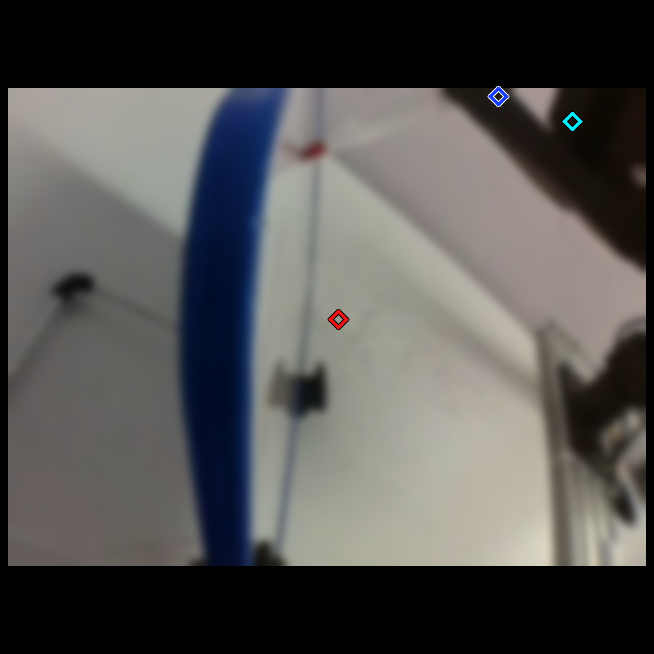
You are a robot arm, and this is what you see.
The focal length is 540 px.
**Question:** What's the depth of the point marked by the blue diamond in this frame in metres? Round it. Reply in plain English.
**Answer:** It's about 0.12 m away.

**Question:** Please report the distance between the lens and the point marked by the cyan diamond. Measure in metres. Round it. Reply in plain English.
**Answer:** Somewhere near 0.15 m.

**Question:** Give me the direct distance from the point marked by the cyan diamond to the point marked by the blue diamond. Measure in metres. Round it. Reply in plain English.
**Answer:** I'd say 0.05 m.

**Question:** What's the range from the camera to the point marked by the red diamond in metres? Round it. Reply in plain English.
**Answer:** Depth: 0.45 m.

